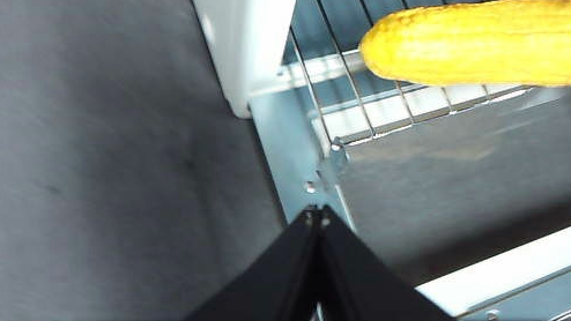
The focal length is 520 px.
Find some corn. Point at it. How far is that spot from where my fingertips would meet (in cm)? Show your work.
Where the fingertips would meet: at (321, 243), depth ≈ 12.3 cm
Corn: at (538, 42), depth ≈ 26.1 cm
Ahead = object depth − fingertip depth = 26.1 − 12.3 = 13.8 cm
Right of the fingertips ≈ 10.8 cm
Down from the fingertips ≈ -6.7 cm
Straight-line distance = √(ahead² + right² + down²) = √(13.8² + 10.8² + (-6.7)²) = 18.8 cm
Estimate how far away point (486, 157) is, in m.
0.350
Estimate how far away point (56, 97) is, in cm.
31.7
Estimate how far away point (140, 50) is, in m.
0.338
